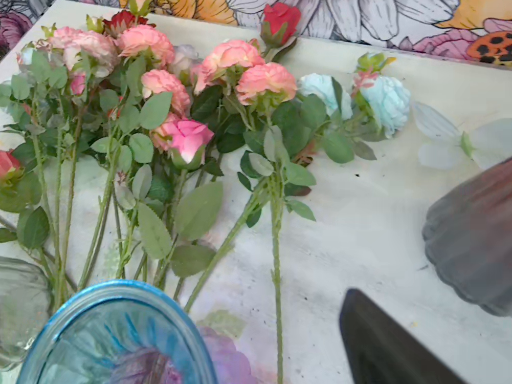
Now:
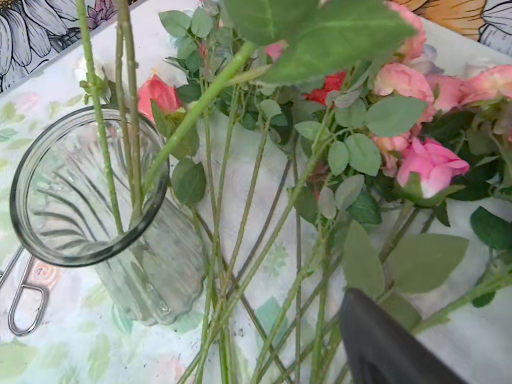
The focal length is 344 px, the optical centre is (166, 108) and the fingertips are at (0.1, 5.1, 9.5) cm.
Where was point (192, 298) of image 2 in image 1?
[41, 330]
